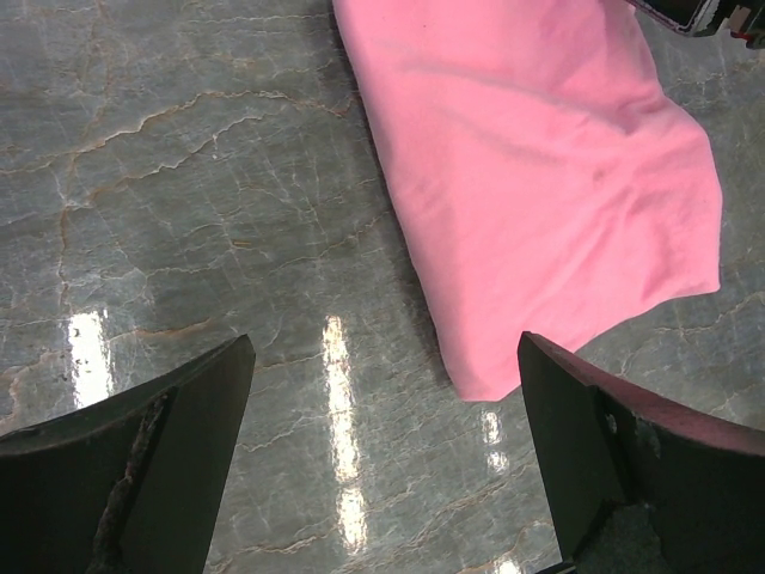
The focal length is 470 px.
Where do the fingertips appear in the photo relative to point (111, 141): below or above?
below

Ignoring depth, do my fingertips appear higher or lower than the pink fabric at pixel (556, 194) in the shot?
lower

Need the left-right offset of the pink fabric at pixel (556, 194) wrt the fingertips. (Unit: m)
0.095 right

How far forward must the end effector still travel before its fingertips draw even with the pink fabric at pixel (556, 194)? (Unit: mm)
125

